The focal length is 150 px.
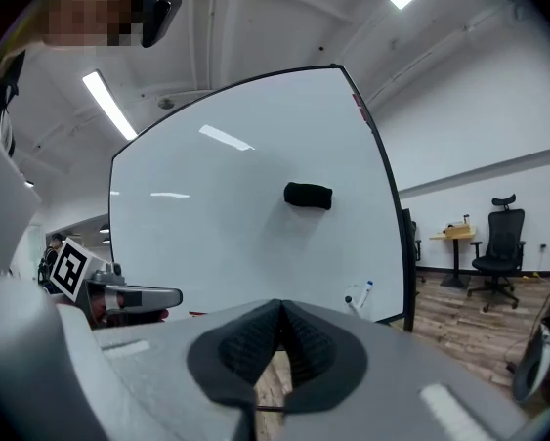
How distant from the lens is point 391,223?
34.4 centimetres

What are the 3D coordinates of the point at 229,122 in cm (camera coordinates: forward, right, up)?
(43.4, -15.4, 32.6)

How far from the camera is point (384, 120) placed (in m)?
2.14

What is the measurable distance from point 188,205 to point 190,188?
5.8cm

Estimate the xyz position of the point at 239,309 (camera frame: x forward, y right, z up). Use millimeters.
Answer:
(93, -25, -62)

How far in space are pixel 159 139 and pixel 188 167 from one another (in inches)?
9.76

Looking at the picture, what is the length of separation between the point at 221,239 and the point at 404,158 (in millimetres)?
3130

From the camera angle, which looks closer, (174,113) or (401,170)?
(174,113)

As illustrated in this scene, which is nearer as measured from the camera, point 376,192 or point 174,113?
point 376,192

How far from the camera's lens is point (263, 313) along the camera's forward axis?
91mm

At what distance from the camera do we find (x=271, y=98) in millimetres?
418

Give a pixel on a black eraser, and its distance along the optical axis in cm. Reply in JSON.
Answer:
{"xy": [308, 196], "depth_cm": 34.6}

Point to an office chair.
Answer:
(501, 242)

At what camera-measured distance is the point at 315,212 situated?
1.241 ft

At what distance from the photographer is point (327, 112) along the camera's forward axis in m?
0.39

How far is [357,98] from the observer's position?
373 millimetres

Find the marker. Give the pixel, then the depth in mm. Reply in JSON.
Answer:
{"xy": [366, 291], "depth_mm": 343}

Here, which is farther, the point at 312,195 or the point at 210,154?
the point at 210,154

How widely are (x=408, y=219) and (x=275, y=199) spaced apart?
0.38 metres

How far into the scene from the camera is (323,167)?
38.1cm
